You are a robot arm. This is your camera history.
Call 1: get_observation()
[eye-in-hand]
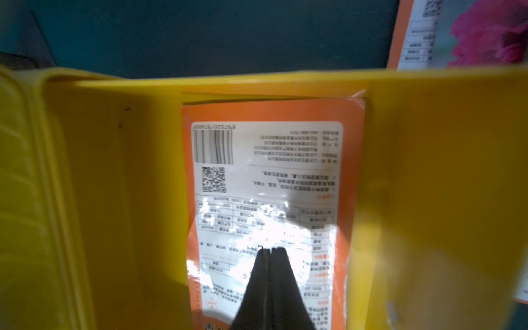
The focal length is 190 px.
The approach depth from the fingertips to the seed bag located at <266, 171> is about 45 mm.
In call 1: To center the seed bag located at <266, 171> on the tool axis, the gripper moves 4 mm to the left and 25 mm up.
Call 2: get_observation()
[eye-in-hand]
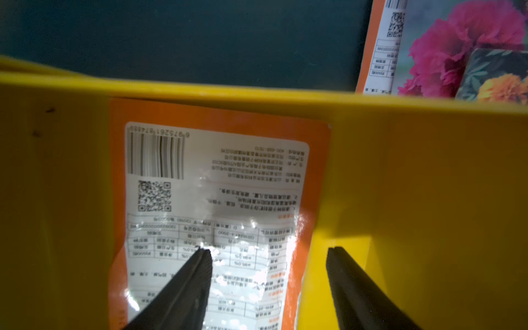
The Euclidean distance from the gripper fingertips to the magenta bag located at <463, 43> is 199 mm.
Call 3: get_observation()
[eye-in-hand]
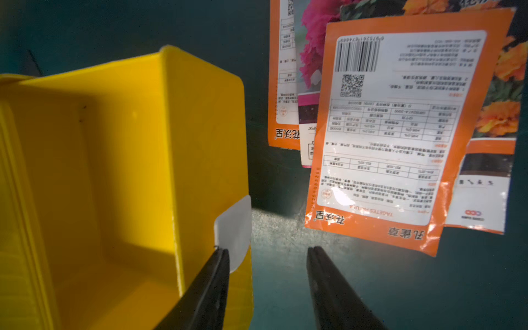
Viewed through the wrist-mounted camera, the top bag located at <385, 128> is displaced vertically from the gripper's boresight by 37 mm up.
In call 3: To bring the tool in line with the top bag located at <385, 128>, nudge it right.
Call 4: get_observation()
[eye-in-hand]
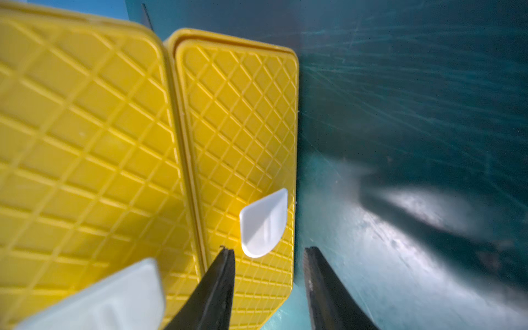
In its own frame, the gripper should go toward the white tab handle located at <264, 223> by 5 mm to the left and 11 mm up.
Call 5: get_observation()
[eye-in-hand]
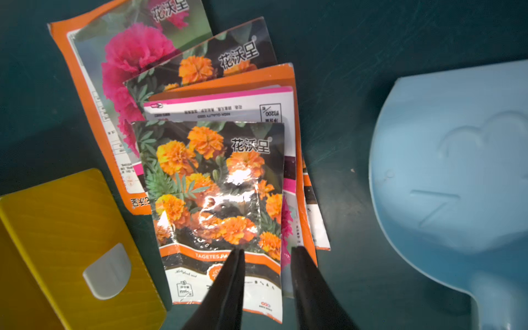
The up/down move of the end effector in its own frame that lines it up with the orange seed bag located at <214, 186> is 9 mm up.
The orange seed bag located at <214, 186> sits 137 mm from the camera.
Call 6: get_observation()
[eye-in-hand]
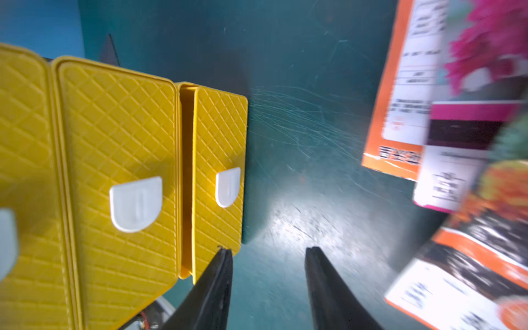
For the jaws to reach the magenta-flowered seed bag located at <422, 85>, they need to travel 106 mm to the right, 72 mm up and 75 mm forward.
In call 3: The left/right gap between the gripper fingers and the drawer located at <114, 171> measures 160 mm to the left.
